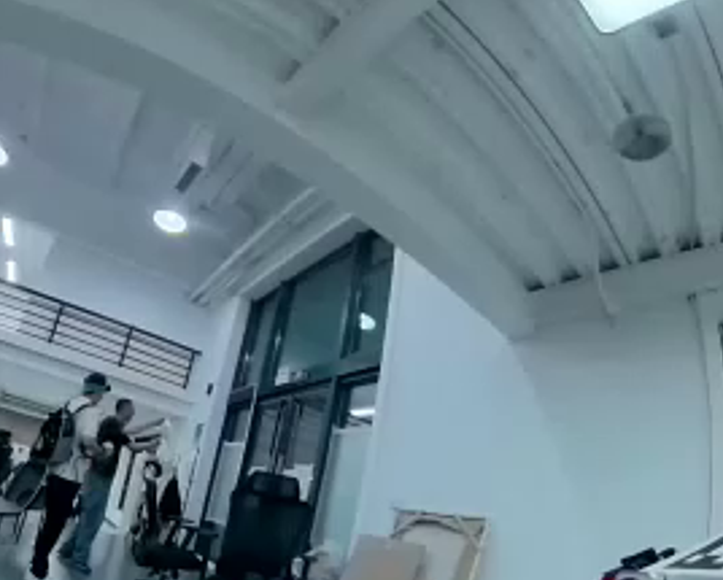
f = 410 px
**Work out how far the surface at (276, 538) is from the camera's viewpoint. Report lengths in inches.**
It's 81.1 in away.

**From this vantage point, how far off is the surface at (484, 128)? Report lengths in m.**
Approximately 1.902 m.

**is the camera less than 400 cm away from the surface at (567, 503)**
Yes.

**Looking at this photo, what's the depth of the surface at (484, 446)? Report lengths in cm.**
About 258.0 cm.

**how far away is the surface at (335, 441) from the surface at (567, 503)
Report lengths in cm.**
About 242.7 cm, straight-line.

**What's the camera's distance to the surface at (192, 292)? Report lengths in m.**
It's roughly 6.937 m from the lens.

